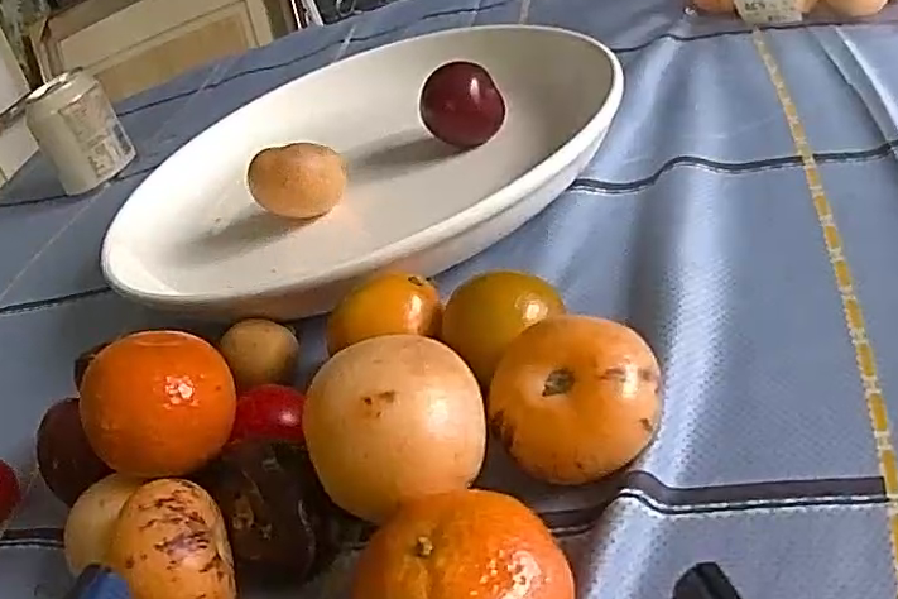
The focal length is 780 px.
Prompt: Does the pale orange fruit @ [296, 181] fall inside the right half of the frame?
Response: no

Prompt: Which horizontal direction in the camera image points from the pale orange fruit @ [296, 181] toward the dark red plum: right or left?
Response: right

